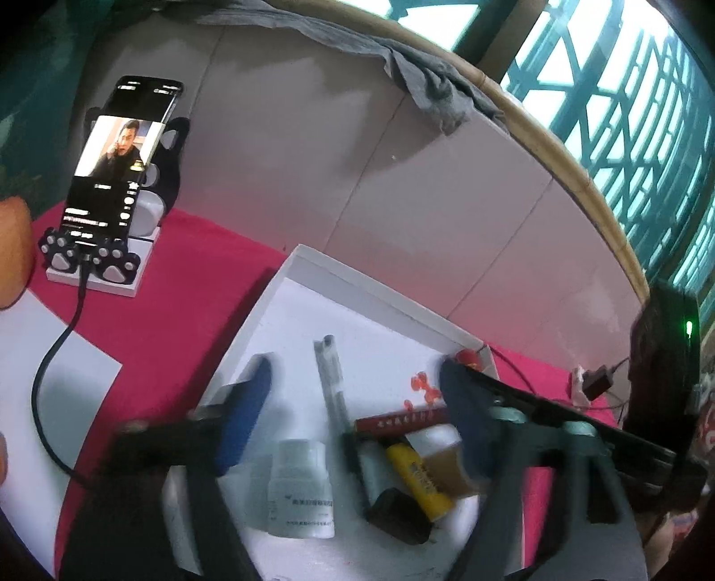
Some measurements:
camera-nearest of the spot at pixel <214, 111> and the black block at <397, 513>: the black block at <397, 513>
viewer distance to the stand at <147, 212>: 0.190 m
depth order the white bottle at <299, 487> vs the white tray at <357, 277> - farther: the white tray
